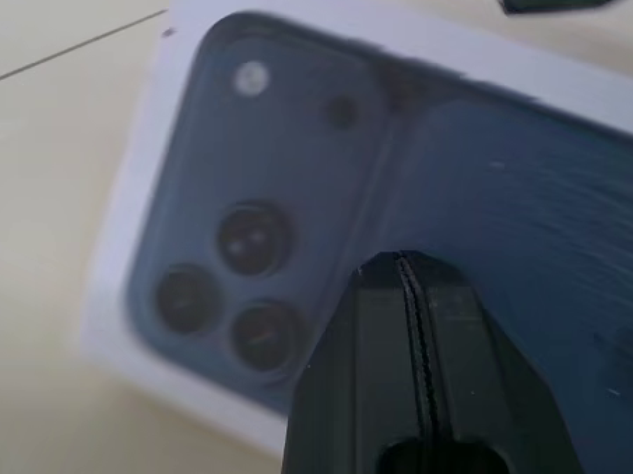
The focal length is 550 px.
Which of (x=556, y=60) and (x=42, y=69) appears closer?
(x=556, y=60)

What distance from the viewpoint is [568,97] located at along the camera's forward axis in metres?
0.09

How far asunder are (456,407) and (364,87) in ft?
0.20

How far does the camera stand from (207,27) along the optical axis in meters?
0.11

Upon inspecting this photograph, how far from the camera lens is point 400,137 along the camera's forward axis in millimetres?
101

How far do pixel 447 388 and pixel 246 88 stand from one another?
0.230 feet

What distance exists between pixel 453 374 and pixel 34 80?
220 mm

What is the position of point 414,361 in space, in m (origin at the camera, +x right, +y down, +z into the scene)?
(0.012, 0.015, 0.066)

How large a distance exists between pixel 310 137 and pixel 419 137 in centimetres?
2.1

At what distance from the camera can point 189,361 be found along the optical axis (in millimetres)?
117

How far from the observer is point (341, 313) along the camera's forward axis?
0.252 feet

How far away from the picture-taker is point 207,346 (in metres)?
0.12

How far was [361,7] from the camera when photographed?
99 mm

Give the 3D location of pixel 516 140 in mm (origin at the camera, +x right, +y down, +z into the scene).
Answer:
(35, -17, 94)

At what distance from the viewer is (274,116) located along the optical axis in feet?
0.35

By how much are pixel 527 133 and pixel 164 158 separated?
0.07 meters

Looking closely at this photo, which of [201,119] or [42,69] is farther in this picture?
[42,69]

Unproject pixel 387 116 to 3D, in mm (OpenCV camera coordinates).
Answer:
(13, -22, 101)

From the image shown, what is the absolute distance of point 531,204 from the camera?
0.09 metres
